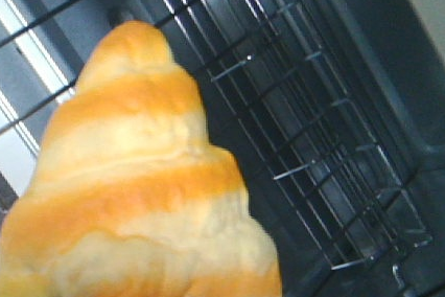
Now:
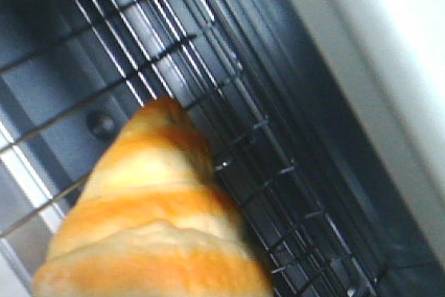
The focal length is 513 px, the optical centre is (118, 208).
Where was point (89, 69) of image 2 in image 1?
out of view
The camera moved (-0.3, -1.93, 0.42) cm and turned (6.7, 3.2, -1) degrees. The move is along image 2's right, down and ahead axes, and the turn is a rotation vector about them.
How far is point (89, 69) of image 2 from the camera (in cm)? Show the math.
In image 1: out of view, so can't triangulate
Depth by eye: about 26.1 cm
